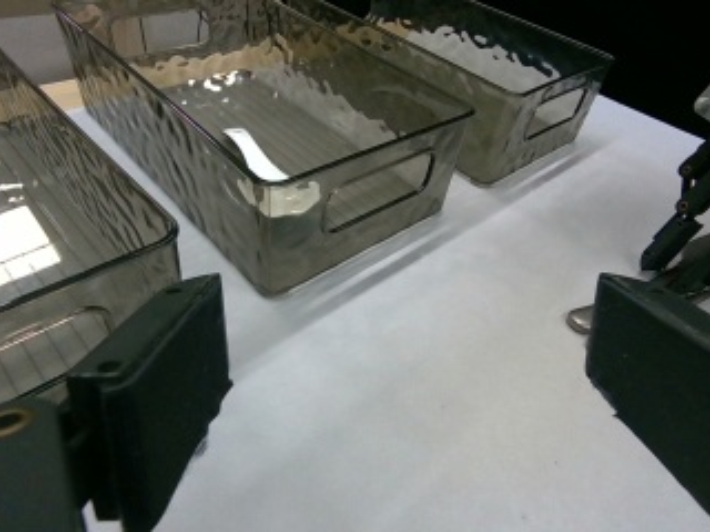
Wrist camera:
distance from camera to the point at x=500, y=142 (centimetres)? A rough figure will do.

Looks like 34 cm.

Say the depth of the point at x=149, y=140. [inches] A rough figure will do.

Its depth is about 12 in.

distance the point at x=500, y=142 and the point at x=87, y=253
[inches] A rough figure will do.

roughly 11 in

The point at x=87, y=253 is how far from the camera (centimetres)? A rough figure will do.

Maybe 27 cm.

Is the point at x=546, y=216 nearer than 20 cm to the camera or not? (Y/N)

N.

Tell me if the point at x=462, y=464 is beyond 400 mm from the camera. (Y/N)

N.

